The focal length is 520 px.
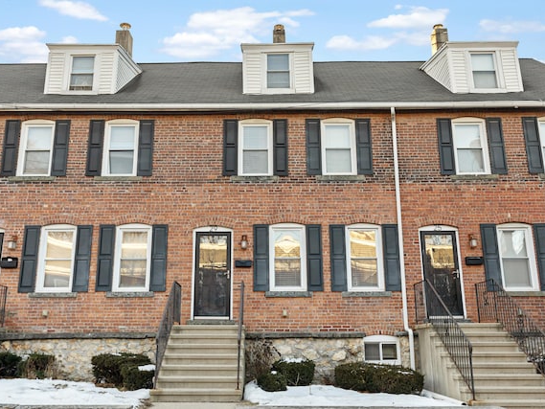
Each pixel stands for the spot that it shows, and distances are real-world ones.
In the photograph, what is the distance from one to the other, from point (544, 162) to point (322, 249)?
5.67 m

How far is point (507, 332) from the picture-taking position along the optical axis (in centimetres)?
1032

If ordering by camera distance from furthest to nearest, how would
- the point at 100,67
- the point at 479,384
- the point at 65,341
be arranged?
the point at 100,67
the point at 65,341
the point at 479,384

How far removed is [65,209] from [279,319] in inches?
215

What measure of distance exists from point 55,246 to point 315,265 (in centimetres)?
593

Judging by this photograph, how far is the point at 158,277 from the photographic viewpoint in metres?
11.4

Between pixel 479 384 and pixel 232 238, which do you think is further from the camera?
pixel 232 238

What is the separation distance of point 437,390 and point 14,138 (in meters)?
10.8

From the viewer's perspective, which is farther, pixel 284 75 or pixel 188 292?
pixel 284 75

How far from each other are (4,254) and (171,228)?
3782mm

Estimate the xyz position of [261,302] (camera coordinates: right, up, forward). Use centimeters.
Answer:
(-23, -214, 1129)

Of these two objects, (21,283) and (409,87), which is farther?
(409,87)

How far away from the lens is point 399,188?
1196 centimetres

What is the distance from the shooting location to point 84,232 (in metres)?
11.6

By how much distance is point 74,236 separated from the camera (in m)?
11.7

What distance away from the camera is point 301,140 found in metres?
12.3

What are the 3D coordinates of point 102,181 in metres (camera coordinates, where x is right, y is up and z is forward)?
(-3.93, 0.53, 11.90)

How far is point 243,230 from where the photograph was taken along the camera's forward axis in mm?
11703

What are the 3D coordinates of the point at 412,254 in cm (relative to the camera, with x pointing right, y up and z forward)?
(313, -112, 1159)

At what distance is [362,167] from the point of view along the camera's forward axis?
1212 cm

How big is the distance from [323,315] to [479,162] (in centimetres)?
524

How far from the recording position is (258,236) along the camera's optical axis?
11.7 metres

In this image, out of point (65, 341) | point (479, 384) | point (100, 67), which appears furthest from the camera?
point (100, 67)
